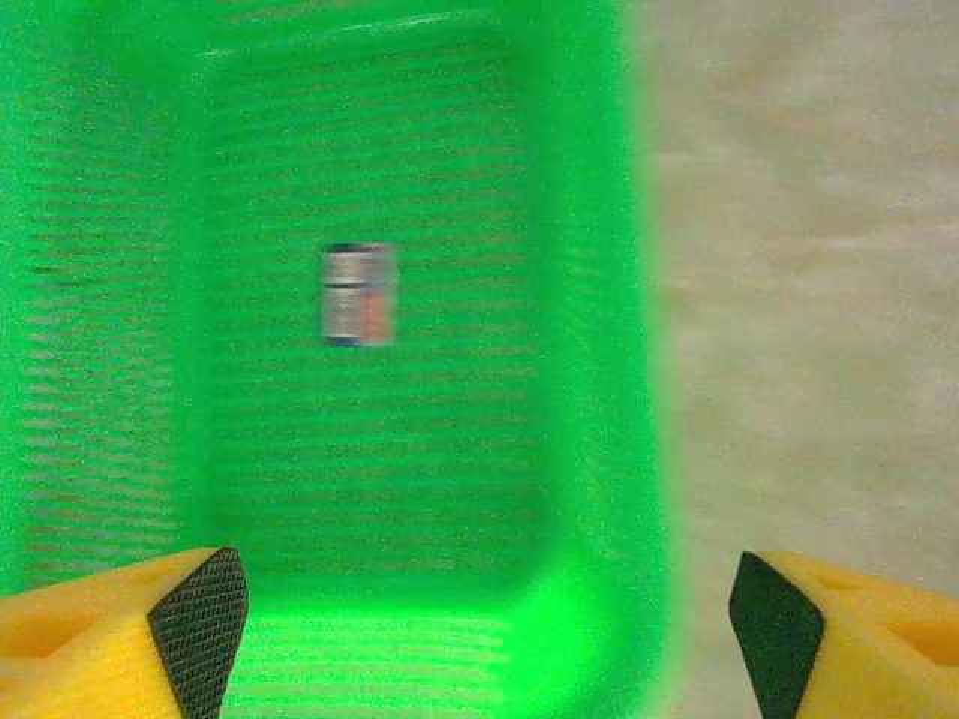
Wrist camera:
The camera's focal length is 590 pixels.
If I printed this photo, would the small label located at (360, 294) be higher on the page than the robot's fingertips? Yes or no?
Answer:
Yes.
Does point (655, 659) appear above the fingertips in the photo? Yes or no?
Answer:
No.
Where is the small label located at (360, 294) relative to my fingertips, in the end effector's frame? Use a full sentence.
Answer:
Using the gripper's own axes, the move from the fingertips to the small label located at (360, 294) is 6.8 cm to the left, 4.9 cm down and 21.8 cm forward.
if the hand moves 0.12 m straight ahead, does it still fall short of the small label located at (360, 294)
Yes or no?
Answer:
yes
